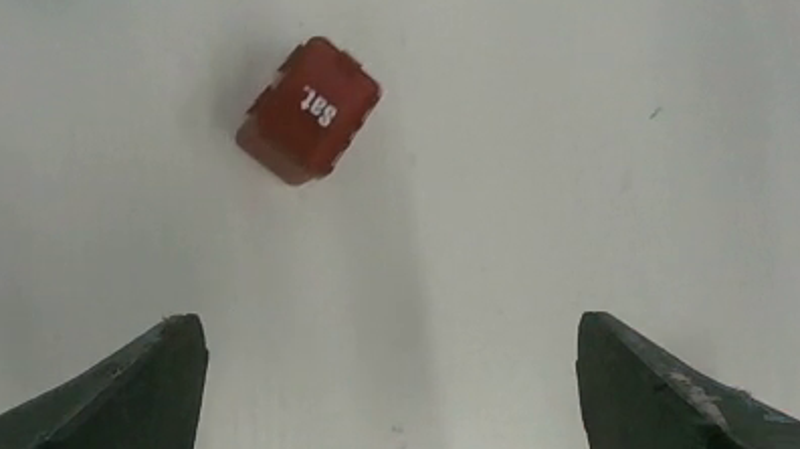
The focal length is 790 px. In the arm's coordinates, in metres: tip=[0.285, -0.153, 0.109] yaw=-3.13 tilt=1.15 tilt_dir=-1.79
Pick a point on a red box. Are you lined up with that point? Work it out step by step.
Red box: at (310, 114)
Where the gripper would land if lowered straight down: (240, 358)
Offset right in the image ≈ 0.011 m
Offset up in the image ≈ 0.071 m
Image right, in the arm's axes = (cos(yaw), sin(yaw)) = (cos(-3.13), sin(-3.13)) = (-1.000, -0.012)
Image up, in the arm's axes = (-sin(yaw), cos(yaw)) = (0.012, -1.000)
Move = offset right × image right + offset up × image up = 0.011 × (-1.000, -0.012) + 0.071 × (0.012, -1.000) = (-0.010, -0.071) m
New position = tip + move = (0.285, -0.153) + (-0.010, -0.071) = (0.275, -0.224) m
Length of the move = √((-0.010)² + (-0.071)²) = 0.072 m
Lined up (within 0.02 m)? 0.072 ≥ 0.02, so no
